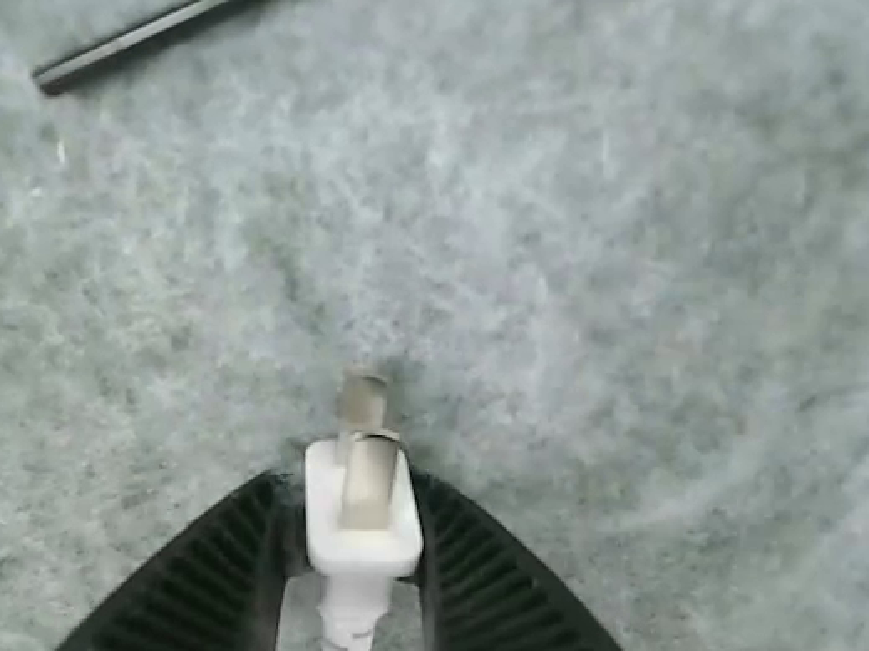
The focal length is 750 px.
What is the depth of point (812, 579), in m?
0.132
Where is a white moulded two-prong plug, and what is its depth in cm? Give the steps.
Position in the image: (364, 529)
Opposite edges: (308, 538), (419, 522)
Size in pixels = √((419 - 308)² + (538 - 522)²) = 112 px
Real size ≈ 1.6 cm
Depth = focal length × real size / size in pixels = 750 × 1.6 / 112 = 10.7 cm
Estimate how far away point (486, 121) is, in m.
0.097
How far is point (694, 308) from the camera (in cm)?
10.9
